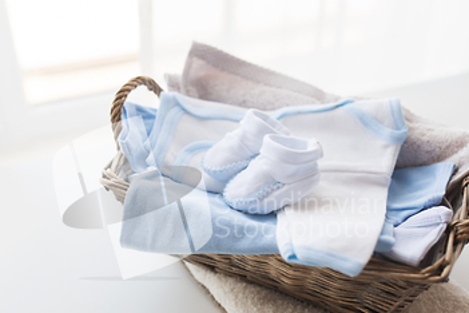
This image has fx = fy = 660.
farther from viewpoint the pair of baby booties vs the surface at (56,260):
surface at (56,260)
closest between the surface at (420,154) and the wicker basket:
wicker basket
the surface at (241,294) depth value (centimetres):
63.9
